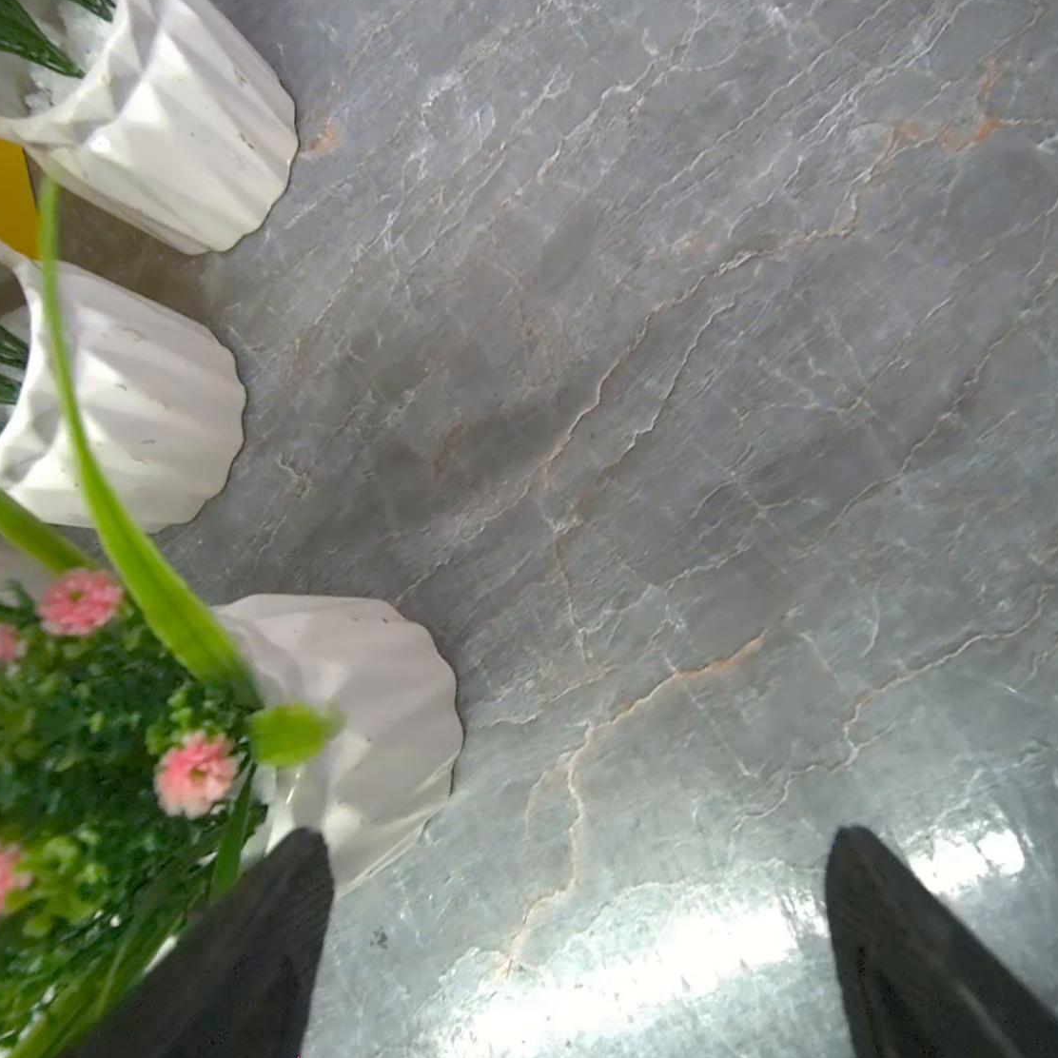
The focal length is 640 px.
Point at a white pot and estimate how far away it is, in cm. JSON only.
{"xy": [165, 142], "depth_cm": 23.7}
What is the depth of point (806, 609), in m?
0.203
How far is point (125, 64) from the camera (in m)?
0.219
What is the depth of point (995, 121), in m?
0.206
